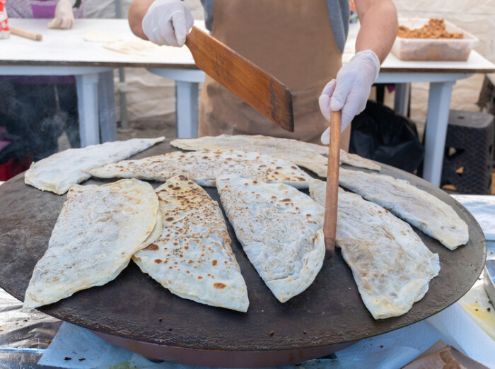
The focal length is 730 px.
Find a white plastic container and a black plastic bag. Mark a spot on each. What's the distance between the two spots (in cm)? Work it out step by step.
White plastic container: at (433, 44), depth ~ 213.6 cm
Black plastic bag: at (386, 138), depth ~ 239.4 cm
Gap in the image plane ~ 27.2 cm
Depth gap = 239.4 - 213.6 = 25.8 cm
Distance = sqrt(gap in the image plane**2 + depth gap**2) = sqrt(27.2**2 + 25.8**2) = 37.5 cm
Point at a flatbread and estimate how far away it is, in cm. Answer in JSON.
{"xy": [206, 167], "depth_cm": 136.6}
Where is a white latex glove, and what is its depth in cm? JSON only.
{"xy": [349, 89], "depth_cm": 129.7}
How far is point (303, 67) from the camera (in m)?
1.632
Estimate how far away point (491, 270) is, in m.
1.317
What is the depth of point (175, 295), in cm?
110.8
